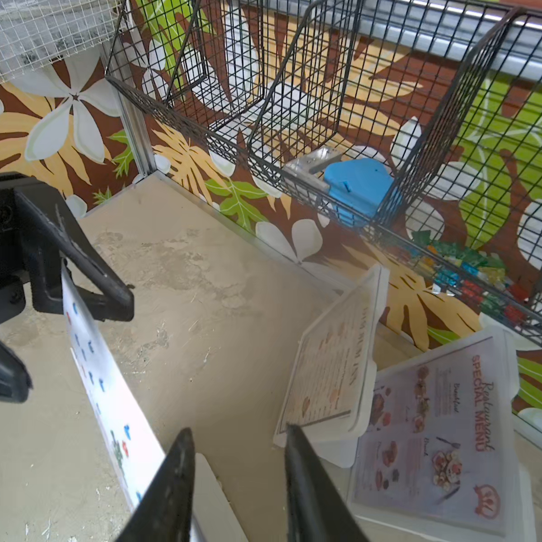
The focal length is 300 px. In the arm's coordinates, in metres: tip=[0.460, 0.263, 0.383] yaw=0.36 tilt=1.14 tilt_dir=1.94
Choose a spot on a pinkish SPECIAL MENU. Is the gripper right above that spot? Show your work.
Pinkish SPECIAL MENU: at (430, 465)
Going straight down, the gripper lands at: (244, 509)
Gap right in the image: about 0.175 m
Gap up in the image: about 0.025 m
Image right, in the arm's axes = (cos(yaw), sin(yaw)) = (cos(0.36), sin(0.36)) = (0.936, 0.352)
Image up, in the arm's axes = (-sin(yaw), cos(yaw)) = (-0.352, 0.936)
Move = gap right * image right + gap up * image up = 0.175 * (0.936, 0.352) + 0.025 * (-0.352, 0.936) = (0.155, 0.085) m
New position = tip + move = (0.460, 0.263) + (0.155, 0.085) = (0.615, 0.348) m
Length of the move = sqrt(0.155^2 + 0.085^2) = 0.177 m
Lined up (within 0.02 m)? 0.177 >= 0.02, so no
